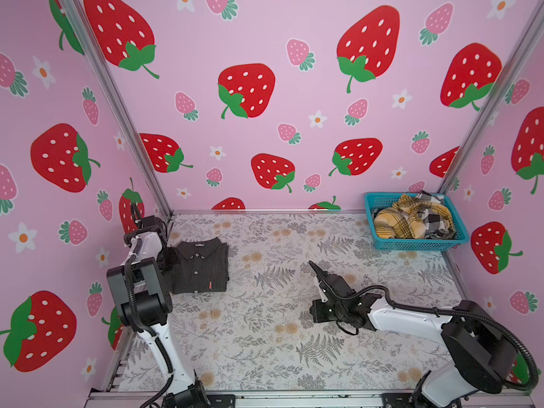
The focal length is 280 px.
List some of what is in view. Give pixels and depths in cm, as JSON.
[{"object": "teal plastic basket", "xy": [373, 201], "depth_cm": 117.5}, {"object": "yellow plaid shirt", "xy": [405, 218], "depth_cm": 108.0}]
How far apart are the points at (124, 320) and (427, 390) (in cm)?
67.6
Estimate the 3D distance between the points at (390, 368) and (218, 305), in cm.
58.1
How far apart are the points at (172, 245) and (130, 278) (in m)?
0.547
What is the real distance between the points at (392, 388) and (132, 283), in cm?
74.2
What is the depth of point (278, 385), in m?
0.796
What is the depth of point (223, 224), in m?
1.194
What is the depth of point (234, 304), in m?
0.953
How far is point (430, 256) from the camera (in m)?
1.089
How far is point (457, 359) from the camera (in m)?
0.465
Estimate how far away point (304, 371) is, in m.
0.822
